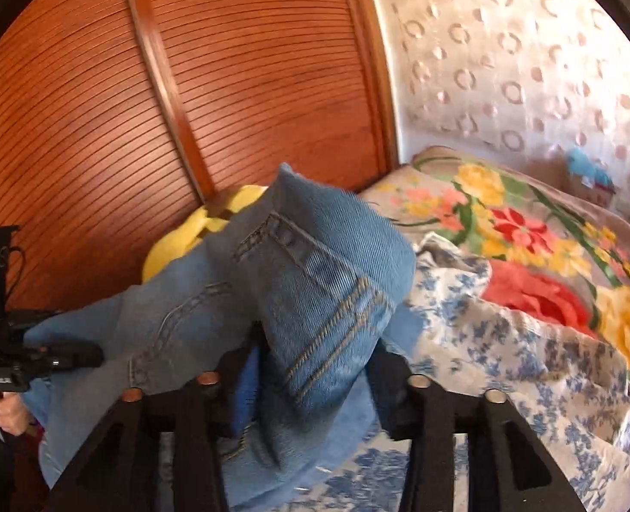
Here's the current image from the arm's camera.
Is the flowered blanket at (535, 233) or the jeans at (320, 276) the nearer one?
Answer:
I'd say the jeans.
Does the wooden slatted wardrobe at (191, 104) or the rumpled blue-and-white sheet at (514, 354) sit farther from the camera?
Answer:
Probably the wooden slatted wardrobe.
Say which is nearer to the lens: the point at (404, 98) or the point at (290, 457).
Answer:
Going with the point at (290, 457).
How far away does the point at (210, 268) sit from the point where this was shot?
Answer:
Depth: 16.1 centimetres.
Which is the closer of the two, the point at (527, 366) or the point at (88, 215)?
Answer:
The point at (527, 366) is closest.
Measured from the camera, is the point at (348, 378) farther than the point at (365, 414)?
Answer:
nope
